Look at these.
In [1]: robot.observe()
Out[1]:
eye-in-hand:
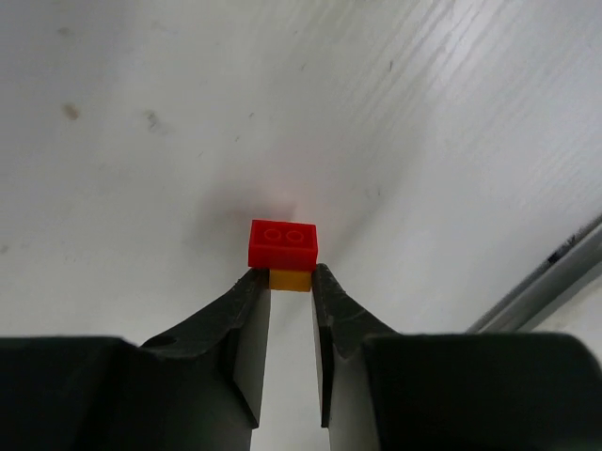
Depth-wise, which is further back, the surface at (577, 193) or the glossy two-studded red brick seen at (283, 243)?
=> the surface at (577, 193)
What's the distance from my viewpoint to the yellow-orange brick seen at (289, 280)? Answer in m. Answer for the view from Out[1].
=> approximately 0.135 m
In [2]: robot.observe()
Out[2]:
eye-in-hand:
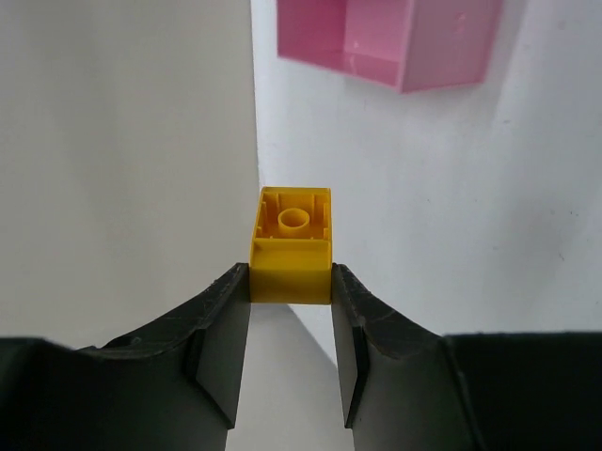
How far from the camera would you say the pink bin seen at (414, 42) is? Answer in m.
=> approximately 0.201 m
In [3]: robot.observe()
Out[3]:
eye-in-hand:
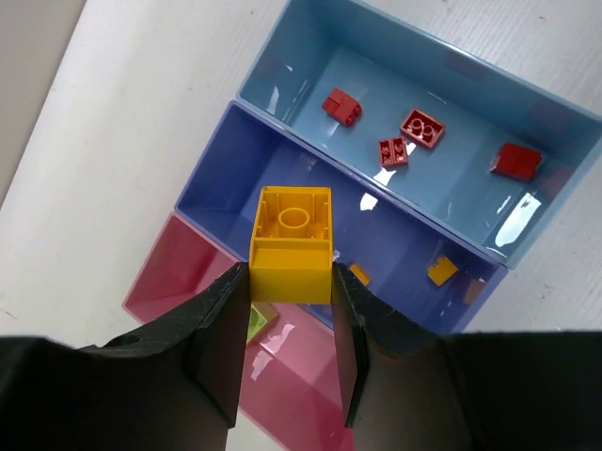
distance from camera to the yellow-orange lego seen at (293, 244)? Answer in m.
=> approximately 0.144 m
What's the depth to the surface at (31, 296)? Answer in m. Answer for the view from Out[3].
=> approximately 0.359 m
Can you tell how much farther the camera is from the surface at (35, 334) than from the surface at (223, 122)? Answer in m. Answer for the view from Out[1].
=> approximately 0.047 m
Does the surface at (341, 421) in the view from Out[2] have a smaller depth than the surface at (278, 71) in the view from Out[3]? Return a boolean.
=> false
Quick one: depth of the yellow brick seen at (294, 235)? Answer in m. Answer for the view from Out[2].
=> approximately 0.149 m
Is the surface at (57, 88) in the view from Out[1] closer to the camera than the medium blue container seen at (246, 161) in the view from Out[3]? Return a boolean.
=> true
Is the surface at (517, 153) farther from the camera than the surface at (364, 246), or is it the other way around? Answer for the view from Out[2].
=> the surface at (364, 246)
